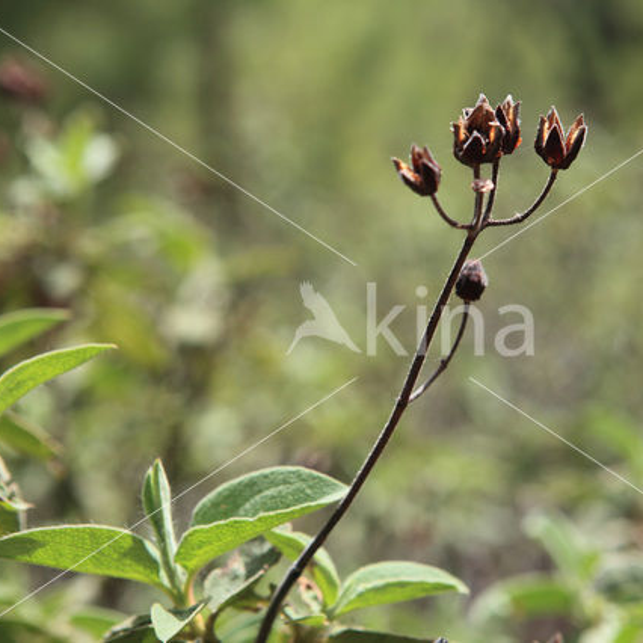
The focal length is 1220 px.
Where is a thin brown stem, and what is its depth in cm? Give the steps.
Pixel: (384, 430)
Opposite edges: (266, 639), (479, 168)
Apparent size = √((479 − 266)² + (639 − 168)²) = 517 px
Physical size ≈ 7.0 cm
Depth = focal length × physical size / apparent size = 1220 × 7.0 / 517 = 16.5 cm
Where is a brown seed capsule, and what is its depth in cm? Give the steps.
Pixel: (477, 135)
Opposite edges: (473, 166), (482, 94)
Apparent size = √((482 − 473)² + (166 − 94)²) = 73 px
Physical size ≈ 1.1 cm
Depth = focal length × physical size / apparent size = 1220 × 1.1 / 73 = 18.4 cm
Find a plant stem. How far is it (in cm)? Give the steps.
Pixel: (447, 356)
Opposite edges: (412, 400), (470, 302)
Apparent size = √((470 − 412)² + (400 − 302)²) = 114 px
Physical size ≈ 1.6 cm
Depth = focal length × physical size / apparent size = 1220 × 1.6 / 114 = 17.1 cm
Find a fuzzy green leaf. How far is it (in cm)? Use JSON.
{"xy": [82, 551], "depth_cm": 16.8}
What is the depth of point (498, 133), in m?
0.176
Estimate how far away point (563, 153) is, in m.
0.185
